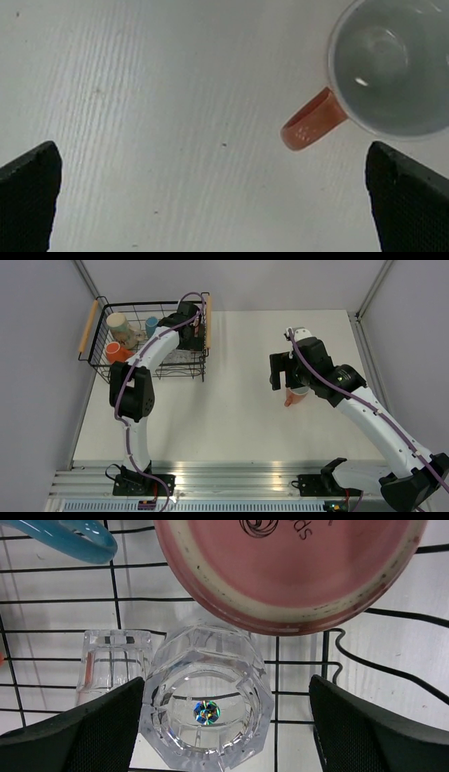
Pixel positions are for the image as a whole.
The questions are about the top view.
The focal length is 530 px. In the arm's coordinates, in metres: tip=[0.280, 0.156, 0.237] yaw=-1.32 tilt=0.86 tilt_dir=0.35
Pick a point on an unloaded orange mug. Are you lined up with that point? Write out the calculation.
Unloaded orange mug: at (407, 58)
Going straight down, the gripper lands at: (248, 105)
Offset right in the picture: about 0.110 m
Offset up in the picture: about 0.033 m
Picture right, in the arm's axes = (cos(yaw), sin(yaw)) = (cos(-1.32), sin(-1.32)) = (0.248, -0.969)
Picture up, in the arm's axes = (-sin(yaw), cos(yaw)) = (0.969, 0.248)
Move = offset right * picture right + offset up * picture up = 0.110 * (0.248, -0.969) + 0.033 * (0.969, 0.248) = (0.059, -0.098) m
New position = tip + move = (0.280, 0.156) + (0.059, -0.098) = (0.339, 0.058) m
Distance to move = sqrt(0.059^2 + (-0.098)^2) = 0.114 m
Lined up (within 0.02 m)? 0.114 >= 0.02, so no
